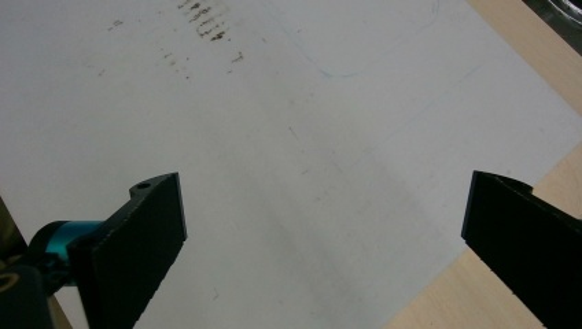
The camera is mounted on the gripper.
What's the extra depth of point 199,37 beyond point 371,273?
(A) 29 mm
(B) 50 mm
(B) 50 mm
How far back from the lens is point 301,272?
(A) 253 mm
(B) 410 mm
(A) 253 mm
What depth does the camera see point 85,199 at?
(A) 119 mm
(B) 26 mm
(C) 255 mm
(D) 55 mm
(C) 255 mm
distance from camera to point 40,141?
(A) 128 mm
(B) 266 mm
(B) 266 mm
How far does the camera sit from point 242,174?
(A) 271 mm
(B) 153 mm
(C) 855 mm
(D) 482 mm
(A) 271 mm
